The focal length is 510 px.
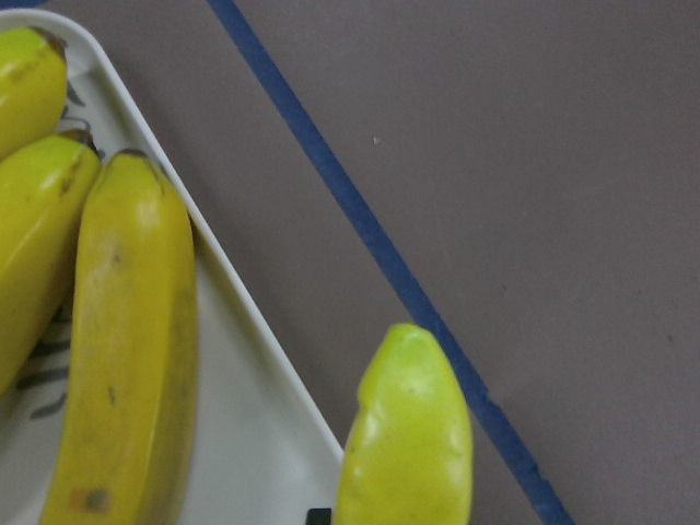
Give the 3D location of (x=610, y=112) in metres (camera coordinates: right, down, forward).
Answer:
(0.116, -0.069, 0.227)

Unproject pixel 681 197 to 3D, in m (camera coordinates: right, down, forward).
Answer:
(0.144, -0.030, 0.221)

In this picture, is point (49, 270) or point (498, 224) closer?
point (49, 270)

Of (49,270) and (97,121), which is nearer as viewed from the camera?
(49,270)

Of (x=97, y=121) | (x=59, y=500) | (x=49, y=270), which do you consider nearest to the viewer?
(x=59, y=500)

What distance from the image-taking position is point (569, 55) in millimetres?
232

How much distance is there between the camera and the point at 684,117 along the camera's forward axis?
0.23 meters

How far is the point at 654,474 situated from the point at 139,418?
18.5cm

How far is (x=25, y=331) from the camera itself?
0.517 ft

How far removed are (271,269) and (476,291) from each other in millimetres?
81

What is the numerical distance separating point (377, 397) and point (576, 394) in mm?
105

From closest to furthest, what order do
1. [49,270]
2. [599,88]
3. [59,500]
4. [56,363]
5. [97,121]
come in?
[59,500] < [49,270] < [56,363] < [97,121] < [599,88]

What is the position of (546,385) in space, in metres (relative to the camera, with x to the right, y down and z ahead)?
(0.075, 0.046, 0.196)

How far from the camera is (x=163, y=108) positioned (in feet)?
0.68

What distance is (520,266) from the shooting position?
0.676 feet

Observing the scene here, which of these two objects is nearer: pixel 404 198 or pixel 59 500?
pixel 59 500

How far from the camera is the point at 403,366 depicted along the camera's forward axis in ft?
0.44

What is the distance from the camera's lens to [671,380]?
20.1 cm

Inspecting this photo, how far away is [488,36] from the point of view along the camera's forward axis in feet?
0.75

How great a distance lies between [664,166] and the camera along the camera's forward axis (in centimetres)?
22.3

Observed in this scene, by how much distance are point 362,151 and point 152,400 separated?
0.409 ft

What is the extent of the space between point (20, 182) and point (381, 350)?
12.1cm

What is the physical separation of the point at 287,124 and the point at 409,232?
0.07m
